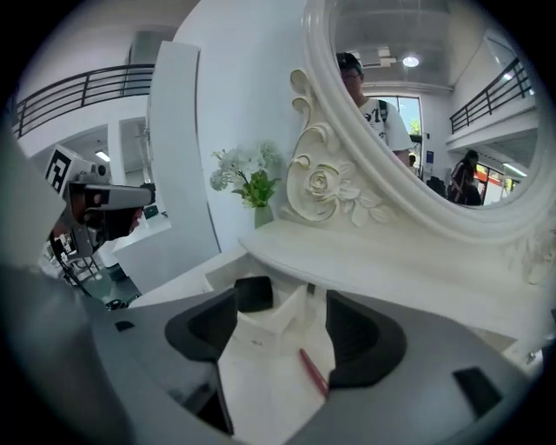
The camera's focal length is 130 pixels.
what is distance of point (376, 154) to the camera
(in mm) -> Roughly 149mm.
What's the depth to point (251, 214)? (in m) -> I'd estimate 0.503m.
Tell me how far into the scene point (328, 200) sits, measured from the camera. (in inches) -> Point (328, 200) sits about 8.6in away.
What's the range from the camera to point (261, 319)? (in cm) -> It's about 19.0cm away.
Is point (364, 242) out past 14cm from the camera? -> Yes.
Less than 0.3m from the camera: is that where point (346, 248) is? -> Yes.
